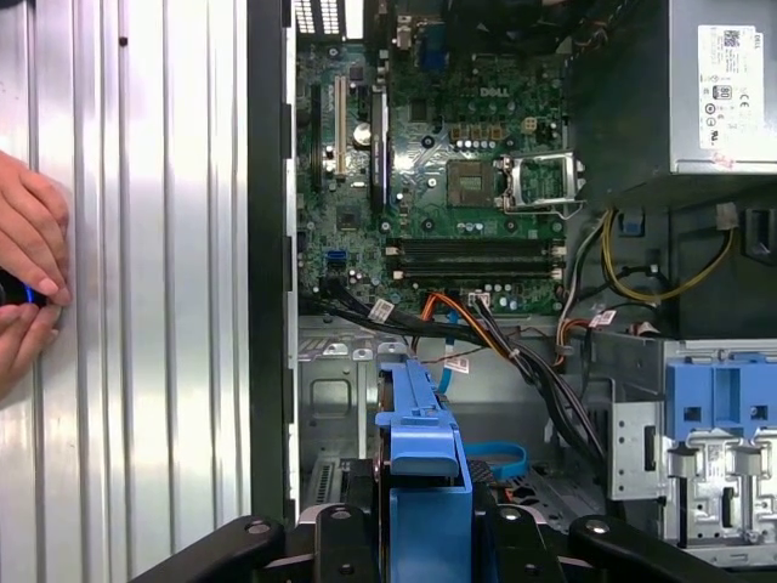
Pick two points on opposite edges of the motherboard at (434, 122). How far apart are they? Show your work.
Physical span ≈ 21.9 cm
Opposite edges: (434, 29), (434, 289)
Apparent span = 289 - 29 = 260 px
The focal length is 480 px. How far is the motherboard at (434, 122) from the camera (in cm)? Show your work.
Depth = focal length · physical span / apparent span = 480 · 21.9 / 260 = 40.4 cm
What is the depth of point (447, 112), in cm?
43.4
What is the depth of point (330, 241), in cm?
42.8
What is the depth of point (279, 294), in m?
0.271
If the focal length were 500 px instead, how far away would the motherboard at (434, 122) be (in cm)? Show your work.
Depth = focal length · physical span / apparent span = 500 · 21.9 / 260 = 42.1 cm
